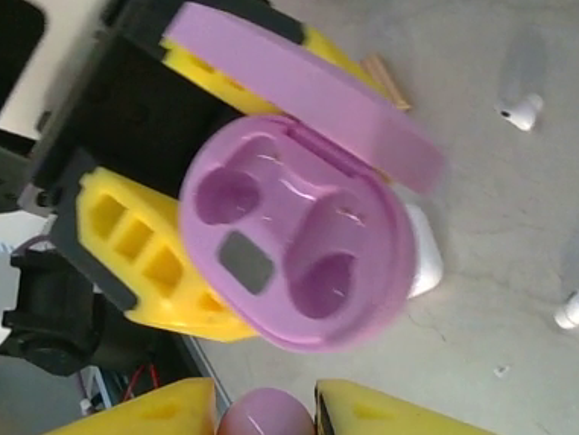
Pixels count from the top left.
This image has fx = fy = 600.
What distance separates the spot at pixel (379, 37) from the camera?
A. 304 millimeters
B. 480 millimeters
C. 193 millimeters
B.
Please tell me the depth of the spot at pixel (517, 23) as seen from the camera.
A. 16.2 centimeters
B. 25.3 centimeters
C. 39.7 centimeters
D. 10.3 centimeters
C.
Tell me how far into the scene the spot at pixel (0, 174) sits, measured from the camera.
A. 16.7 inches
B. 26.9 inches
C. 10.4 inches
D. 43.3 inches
C.
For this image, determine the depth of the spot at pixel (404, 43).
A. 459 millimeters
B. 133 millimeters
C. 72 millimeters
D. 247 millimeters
A.
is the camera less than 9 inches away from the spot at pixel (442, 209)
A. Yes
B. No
B.
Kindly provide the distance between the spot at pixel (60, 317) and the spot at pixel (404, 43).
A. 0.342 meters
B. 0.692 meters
A.
